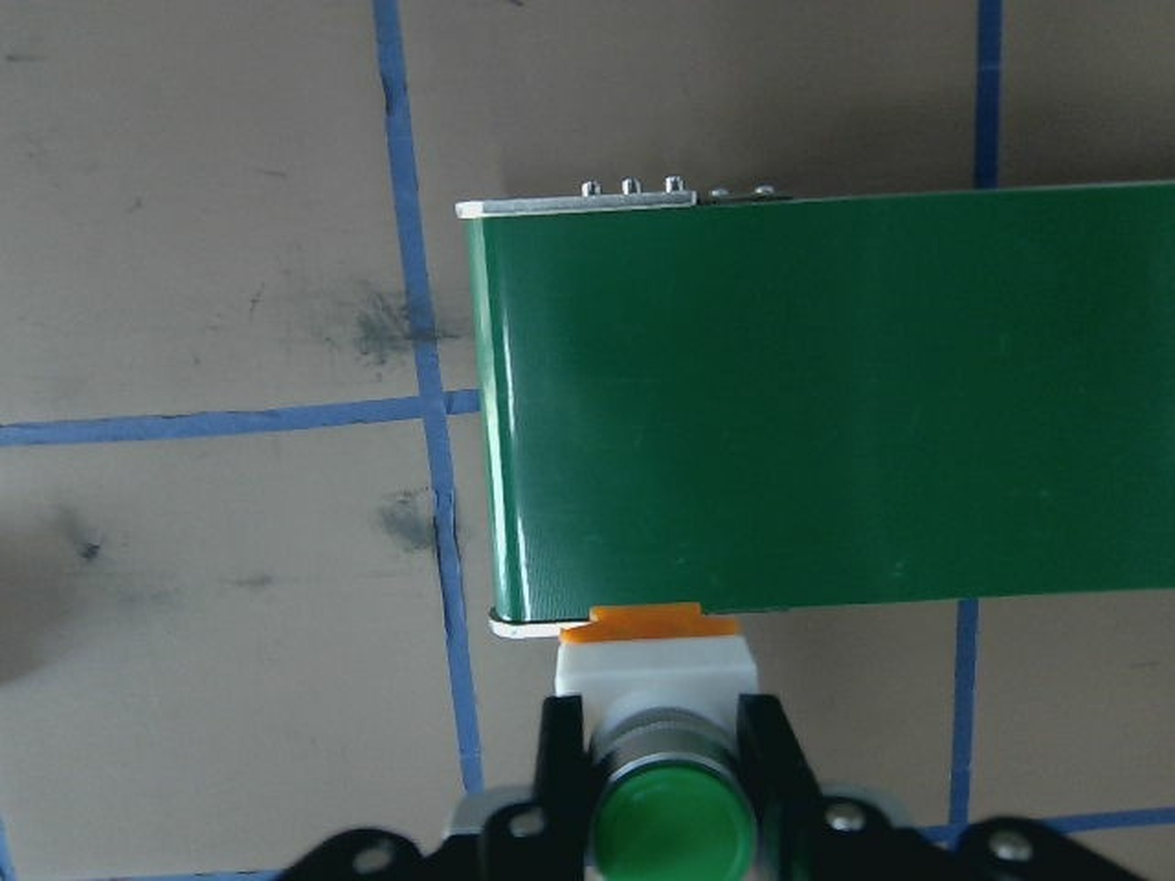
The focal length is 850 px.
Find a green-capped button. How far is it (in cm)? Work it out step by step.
Pixel: (671, 821)
Edge pixels: (595, 823), (753, 823)
Apparent size = 753 − 595 = 158 px
Actual size ≈ 2.5 cm
Depth = focal length × actual size / apparent size = 850 × 2.5 / 158 = 13.4 cm
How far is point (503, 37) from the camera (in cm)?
34.1
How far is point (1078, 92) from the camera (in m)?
0.348
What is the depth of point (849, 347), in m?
0.301
